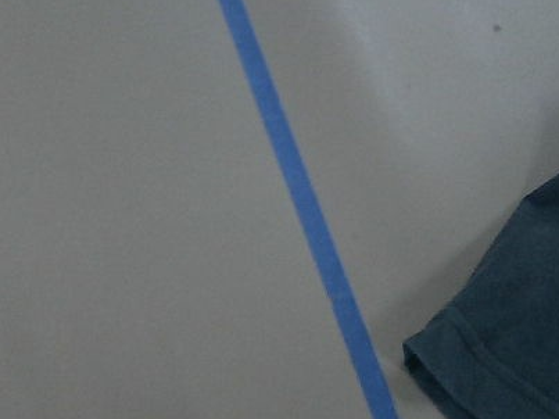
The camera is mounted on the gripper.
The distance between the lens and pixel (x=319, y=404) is 242mm.
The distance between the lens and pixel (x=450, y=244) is 270mm.
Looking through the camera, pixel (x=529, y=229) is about 268mm away.
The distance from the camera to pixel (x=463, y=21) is 308mm.
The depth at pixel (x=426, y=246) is 268mm.
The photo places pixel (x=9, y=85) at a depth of 270mm.
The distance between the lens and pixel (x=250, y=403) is 239mm.
